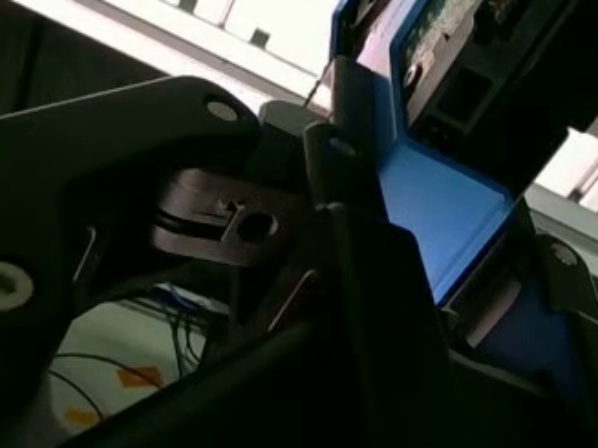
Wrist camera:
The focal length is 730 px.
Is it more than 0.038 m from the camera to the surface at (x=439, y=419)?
Yes.
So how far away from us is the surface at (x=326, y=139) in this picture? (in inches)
Estimated at 4.6 in.
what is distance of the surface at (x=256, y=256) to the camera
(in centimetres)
About 11.6 cm from the camera.
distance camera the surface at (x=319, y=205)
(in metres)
It's roughly 0.101 m from the lens.
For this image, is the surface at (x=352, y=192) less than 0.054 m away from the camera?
No.
